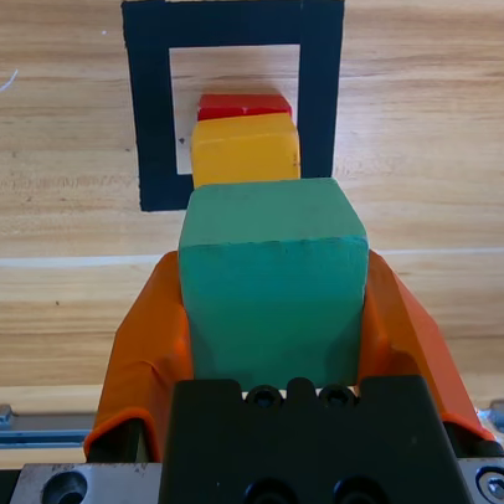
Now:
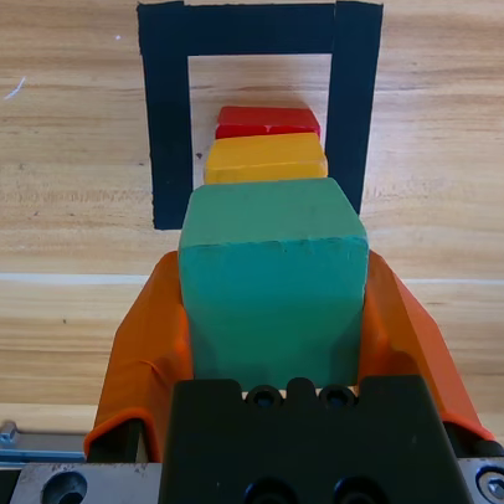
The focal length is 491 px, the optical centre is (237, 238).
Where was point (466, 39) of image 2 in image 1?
[418, 29]
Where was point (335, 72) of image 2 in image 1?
[304, 62]
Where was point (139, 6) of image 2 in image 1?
[124, 3]
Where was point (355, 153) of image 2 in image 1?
[324, 135]
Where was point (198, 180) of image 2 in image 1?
[181, 164]
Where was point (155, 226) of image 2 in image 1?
[142, 208]
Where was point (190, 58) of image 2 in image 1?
[171, 50]
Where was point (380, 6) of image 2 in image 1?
[342, 1]
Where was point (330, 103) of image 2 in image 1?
[300, 90]
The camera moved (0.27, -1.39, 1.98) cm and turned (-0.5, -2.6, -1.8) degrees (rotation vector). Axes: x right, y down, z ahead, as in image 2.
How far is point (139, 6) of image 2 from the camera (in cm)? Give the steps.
Same point in image 1: (124, 3)
Lens distortion: small
Without the rotation = (124, 3) rotated by (0.5, 2.6, 1.8) degrees = (154, -3)
Disparity in x = 154 - 139 = 15 px
Pixels from centre = 154 - 237 = -83 px
Depth = (focal length * move right - pixels from centre * move ahead) / disparity = (491 * 0.27 - (-83) * 1.98) / 15 = (132.57 - (-164.34)) / 15 = 296.91 / 15 = 19.8 cm
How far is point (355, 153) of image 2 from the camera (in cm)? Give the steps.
Same point in image 1: (324, 135)
Lens distortion: small
Without the rotation = (324, 135) rotated by (0.5, 2.6, 1.8) degrees = (351, 133)
Disparity in y = 133 - 153 = -20 px
Pixels from centre = 133 - 238 = -105 px
Depth = (focal length * move down - pixels from centre * move ahead) / disparity = (491 * (-1.39) - (-105) * 1.98) / (-20) = (-682.49 - (-207.9)) / (-20) = -474.59 / (-20) = 23.7 cm
